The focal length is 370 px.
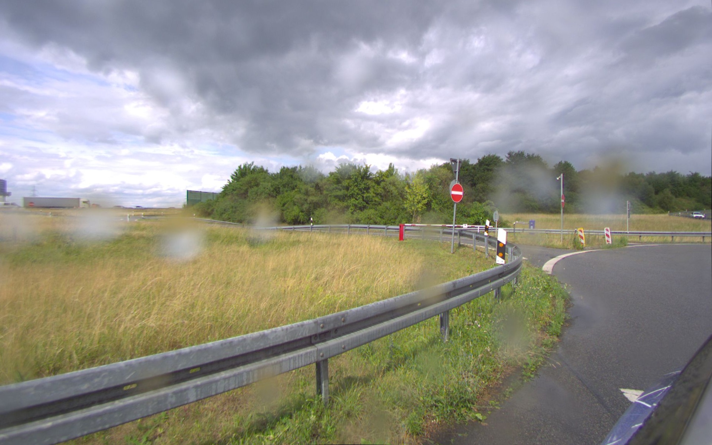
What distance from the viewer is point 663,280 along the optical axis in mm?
8433

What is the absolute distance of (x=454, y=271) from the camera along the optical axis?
10.7 meters

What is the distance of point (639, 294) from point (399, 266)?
620 cm

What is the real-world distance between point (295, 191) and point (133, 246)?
36.7 m

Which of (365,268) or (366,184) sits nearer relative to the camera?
(365,268)

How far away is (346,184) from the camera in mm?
49880

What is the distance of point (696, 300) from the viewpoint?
6.40m

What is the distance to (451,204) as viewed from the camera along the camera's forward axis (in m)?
46.3

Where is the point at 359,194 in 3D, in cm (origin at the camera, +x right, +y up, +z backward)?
(116, 308, -4861)

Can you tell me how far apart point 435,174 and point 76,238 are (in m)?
36.2

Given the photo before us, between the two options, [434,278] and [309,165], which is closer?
[434,278]

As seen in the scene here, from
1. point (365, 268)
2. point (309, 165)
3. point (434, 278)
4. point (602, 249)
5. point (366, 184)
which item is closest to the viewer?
point (434, 278)

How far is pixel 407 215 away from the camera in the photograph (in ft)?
149

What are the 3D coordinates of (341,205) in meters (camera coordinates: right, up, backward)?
(-1.27, 1.68, -49.37)

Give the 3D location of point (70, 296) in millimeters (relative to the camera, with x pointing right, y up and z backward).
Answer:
(-5443, -1462, -7129)

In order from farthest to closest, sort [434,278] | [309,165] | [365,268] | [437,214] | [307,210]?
[309,165]
[307,210]
[437,214]
[365,268]
[434,278]

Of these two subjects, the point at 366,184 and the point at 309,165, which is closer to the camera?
the point at 366,184

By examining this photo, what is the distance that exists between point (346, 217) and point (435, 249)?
102 ft

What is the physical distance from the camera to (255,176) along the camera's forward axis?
6427 centimetres

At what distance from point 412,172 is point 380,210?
261 inches

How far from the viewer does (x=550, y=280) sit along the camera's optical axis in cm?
733

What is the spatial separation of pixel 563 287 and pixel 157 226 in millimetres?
32004

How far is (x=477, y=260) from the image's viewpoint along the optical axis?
40.6 ft
